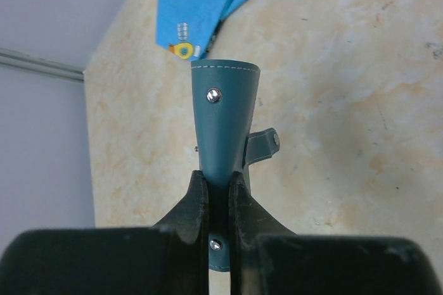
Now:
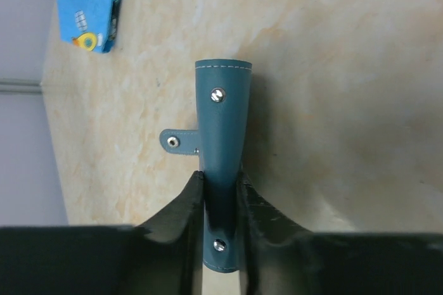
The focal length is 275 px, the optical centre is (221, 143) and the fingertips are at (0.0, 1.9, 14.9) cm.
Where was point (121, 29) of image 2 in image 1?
[219, 45]
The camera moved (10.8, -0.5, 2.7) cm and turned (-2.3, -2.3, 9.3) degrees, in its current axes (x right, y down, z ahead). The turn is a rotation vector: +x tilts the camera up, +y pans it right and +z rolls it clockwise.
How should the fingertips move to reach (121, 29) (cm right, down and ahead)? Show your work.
In image 1: (219, 45)
Lens distortion: small
Without the rotation = (219, 45) rotated by (2.3, 2.3, -9.3) degrees = (213, 33)
Parallax in x = 213 - 121 = 92 px
Pixels from centre = 213 - 221 = -8 px
Depth = (focal length * move right - pixels from centre * move ahead) / parallax = (275 * 10.8 - (-8) * 2.7) / 92 = (2970 - (-21.6)) / 92 = 2991.6 / 92 = 32.5 cm
Right of the camera ~ -11.9 cm
Down from the camera ~ -13.7 cm
Offset = (right, down, depth) - fingertips = (-11.9, -13.7, 32.5) - (0.0, 1.9, 14.9) = (-11.9, -15.6, 17.6) cm
Between the fingers? no
